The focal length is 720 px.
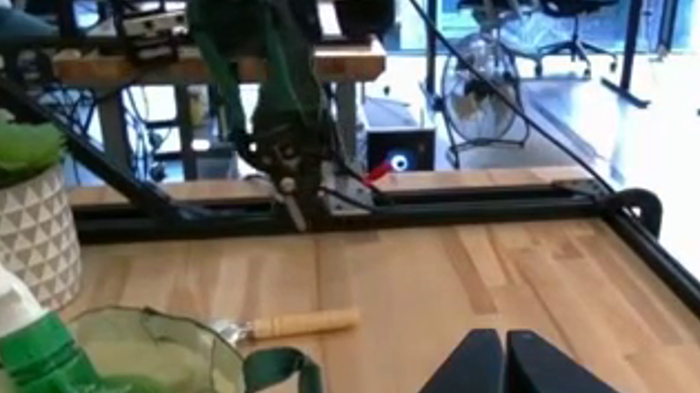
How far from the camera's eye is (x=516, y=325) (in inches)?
25.12

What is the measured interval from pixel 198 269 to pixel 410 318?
0.755ft

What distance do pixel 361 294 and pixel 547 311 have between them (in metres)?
0.178

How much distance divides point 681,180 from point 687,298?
105.06 inches

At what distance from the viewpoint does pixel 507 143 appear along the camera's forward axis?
3411 mm

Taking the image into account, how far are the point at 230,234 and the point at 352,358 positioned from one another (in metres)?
0.273

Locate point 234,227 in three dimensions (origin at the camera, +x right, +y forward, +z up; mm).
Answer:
(-124, 820, -35)

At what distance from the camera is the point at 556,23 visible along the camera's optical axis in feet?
14.363

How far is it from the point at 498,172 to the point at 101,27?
45.78 inches

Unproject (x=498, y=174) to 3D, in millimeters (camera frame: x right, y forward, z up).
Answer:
(200, 959, 29)

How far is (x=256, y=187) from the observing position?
93.5cm

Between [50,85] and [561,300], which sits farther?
[50,85]

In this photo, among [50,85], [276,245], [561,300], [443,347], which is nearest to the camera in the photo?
[443,347]

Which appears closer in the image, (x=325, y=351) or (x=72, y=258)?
(x=325, y=351)

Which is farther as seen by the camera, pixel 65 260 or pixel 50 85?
pixel 50 85

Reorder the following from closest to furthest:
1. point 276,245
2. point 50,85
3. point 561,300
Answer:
1. point 561,300
2. point 276,245
3. point 50,85

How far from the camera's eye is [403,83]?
386.2cm

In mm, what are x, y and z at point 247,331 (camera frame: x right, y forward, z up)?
(-86, 635, -117)

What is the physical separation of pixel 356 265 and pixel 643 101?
388.0cm

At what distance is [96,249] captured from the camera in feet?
2.614

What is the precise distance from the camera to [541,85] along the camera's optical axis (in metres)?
4.564

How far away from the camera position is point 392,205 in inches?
33.74

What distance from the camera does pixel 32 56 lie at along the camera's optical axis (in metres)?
1.718
